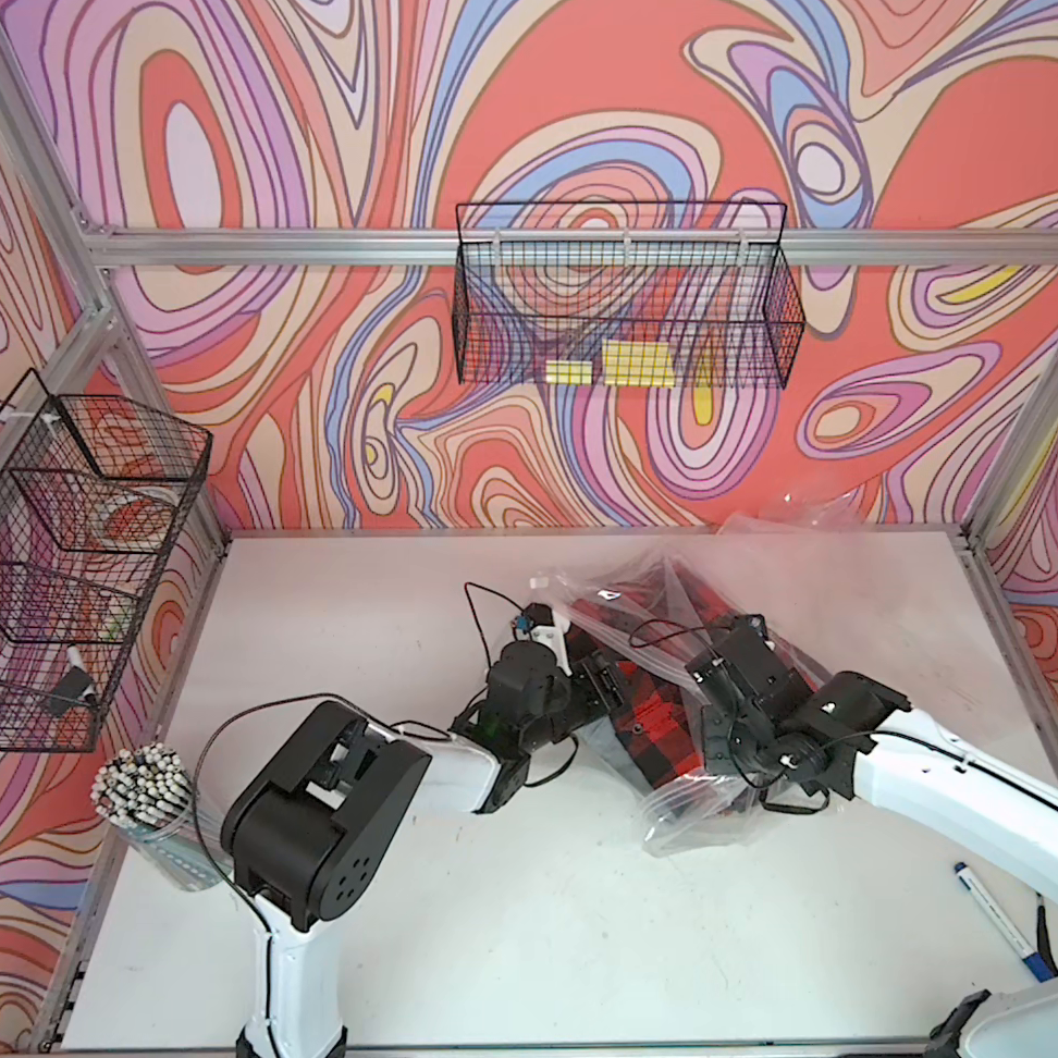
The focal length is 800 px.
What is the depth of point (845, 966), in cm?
87.7
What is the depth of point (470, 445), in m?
1.158
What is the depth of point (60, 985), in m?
0.861
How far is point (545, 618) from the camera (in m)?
0.899
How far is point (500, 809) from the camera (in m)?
0.775
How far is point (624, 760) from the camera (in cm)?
92.4
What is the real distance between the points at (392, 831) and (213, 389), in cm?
76.4
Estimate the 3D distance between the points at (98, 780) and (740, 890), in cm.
66.7
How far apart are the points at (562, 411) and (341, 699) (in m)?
0.665
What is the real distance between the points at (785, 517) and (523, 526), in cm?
40.2
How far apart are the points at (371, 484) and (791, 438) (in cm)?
62.6
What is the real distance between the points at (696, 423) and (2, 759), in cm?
92.1
